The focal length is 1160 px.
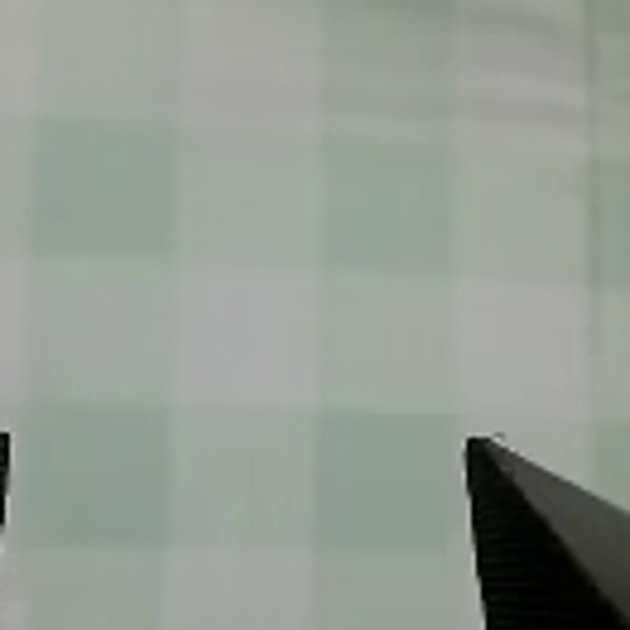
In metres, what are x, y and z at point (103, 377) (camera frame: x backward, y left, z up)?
(-0.302, 0.056, -0.016)

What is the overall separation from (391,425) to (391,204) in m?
0.061

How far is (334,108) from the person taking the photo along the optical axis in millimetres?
324

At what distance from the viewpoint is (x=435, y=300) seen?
1.061 ft

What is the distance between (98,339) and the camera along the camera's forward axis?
0.992 ft

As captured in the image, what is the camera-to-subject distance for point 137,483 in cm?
30.1

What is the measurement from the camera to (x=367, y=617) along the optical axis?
1.023 feet

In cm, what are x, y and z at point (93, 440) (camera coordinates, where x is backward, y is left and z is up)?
(-30.0, 5.8, -3.3)

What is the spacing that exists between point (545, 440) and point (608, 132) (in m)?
0.092

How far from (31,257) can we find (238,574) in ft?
0.328

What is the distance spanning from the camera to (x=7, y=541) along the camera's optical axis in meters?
0.293

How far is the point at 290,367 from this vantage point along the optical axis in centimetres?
31.3

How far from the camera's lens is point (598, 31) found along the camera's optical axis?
343 millimetres

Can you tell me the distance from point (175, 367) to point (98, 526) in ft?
0.150

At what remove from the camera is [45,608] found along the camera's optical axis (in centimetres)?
29.4

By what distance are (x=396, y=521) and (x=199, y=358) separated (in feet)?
0.228

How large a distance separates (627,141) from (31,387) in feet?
0.605

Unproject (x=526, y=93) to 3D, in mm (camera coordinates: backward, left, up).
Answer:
(-338, -61, 64)
